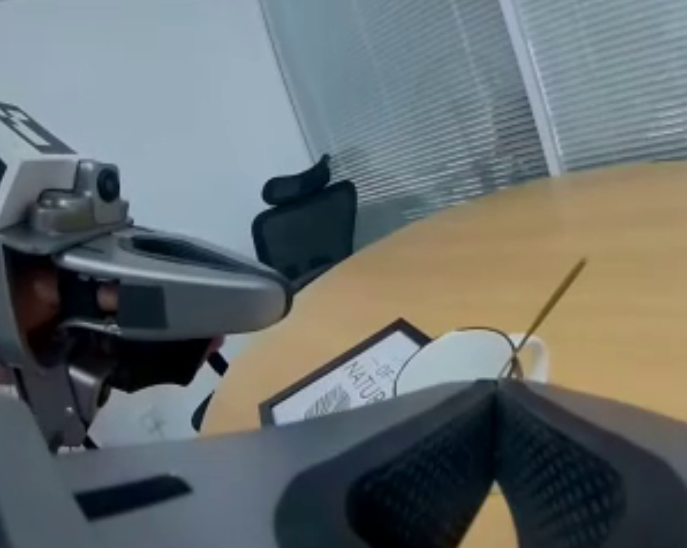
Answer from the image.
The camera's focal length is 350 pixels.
Q1. whether the surface at column 314, row 93 is farther from the viewer than the cup at column 462, row 360
Return a boolean.
A1. true

Q2. If I'm looking through this camera, how far away is the surface at column 284, row 348? Report lengths in meters. No need to be exact.
A2. 0.57 m

Q3. If you measured straight from the surface at column 374, row 196 to the cup at column 462, row 360 with a ruler, what would you get? Report lengths in meters. No need to be exact.
A3. 1.27 m

Q4. How far away does the surface at column 319, row 150 sit from the point where this was shot? Report lengths in meters. No need to be exact.
A4. 1.53 m

Q5. Need to know the nearer one: the surface at column 506, row 100 or the surface at column 280, row 201.
A5. the surface at column 506, row 100

Q6. If you stretched a string from the surface at column 319, row 150 straight to the surface at column 314, row 93, how long would it be? Report lengths in meters. No need to be exact.
A6. 0.25 m

